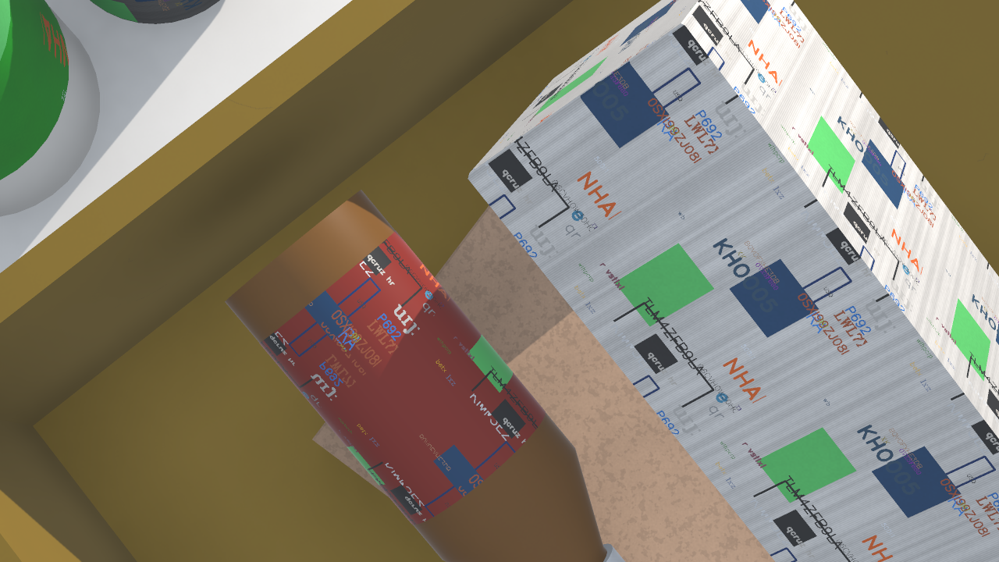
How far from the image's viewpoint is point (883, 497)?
0.392 metres

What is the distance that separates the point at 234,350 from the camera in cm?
52.7

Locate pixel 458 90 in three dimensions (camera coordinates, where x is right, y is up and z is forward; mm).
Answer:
(-14, 64, 539)

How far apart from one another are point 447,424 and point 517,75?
15.1cm

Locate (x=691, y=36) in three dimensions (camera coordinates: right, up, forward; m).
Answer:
(0.042, 0.054, 0.355)

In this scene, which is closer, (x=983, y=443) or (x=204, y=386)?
(x=983, y=443)

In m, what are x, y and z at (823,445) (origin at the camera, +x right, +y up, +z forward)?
(0.078, -0.040, 0.391)

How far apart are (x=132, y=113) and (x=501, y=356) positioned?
0.155m

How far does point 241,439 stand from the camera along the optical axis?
52.3 cm

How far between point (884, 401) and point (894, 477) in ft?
0.069

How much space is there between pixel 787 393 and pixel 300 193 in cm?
18.8

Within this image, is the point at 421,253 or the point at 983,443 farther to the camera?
the point at 421,253

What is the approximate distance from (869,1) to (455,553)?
238 mm

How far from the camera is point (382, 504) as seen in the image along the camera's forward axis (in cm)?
52.0

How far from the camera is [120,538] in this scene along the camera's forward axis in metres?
0.519

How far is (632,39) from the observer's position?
1.291 ft

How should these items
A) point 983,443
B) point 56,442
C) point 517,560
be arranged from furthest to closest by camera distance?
point 56,442, point 517,560, point 983,443

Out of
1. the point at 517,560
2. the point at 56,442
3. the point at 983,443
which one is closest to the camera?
the point at 983,443

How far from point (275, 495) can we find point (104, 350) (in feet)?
0.235

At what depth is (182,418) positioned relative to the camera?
0.524 metres

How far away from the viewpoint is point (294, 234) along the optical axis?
0.533m

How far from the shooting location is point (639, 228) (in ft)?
1.249
